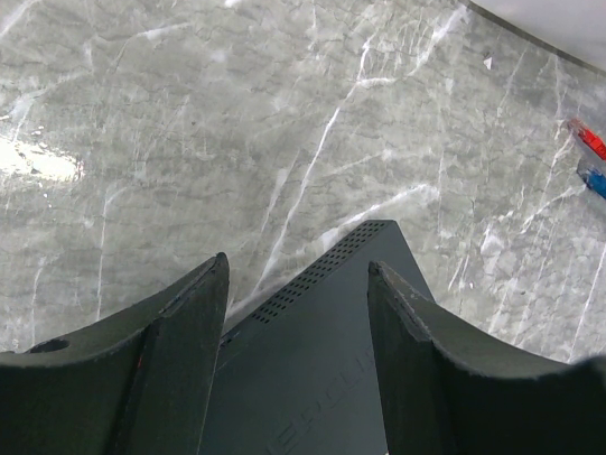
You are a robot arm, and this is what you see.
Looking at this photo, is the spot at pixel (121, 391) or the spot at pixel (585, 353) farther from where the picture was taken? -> The spot at pixel (585, 353)
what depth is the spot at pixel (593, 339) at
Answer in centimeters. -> 37.6cm
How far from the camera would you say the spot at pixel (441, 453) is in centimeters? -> 6.6cm
